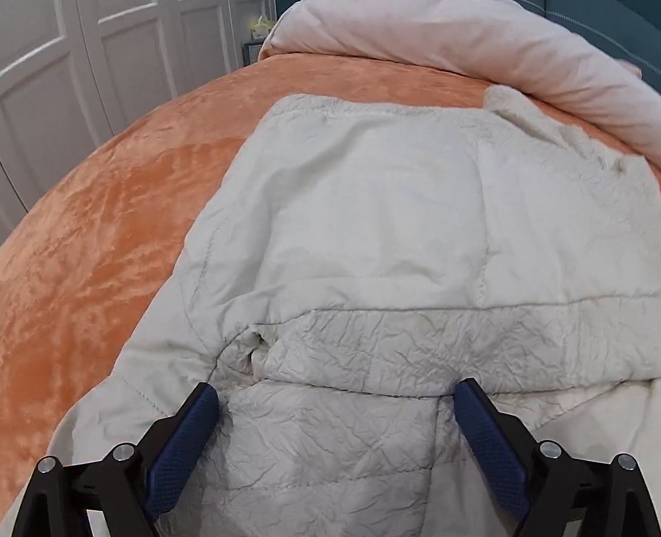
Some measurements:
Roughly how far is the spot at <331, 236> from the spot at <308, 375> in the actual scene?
5.9 centimeters
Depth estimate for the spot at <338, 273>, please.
11.9 centimeters
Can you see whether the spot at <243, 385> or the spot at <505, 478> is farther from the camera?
The spot at <243, 385>
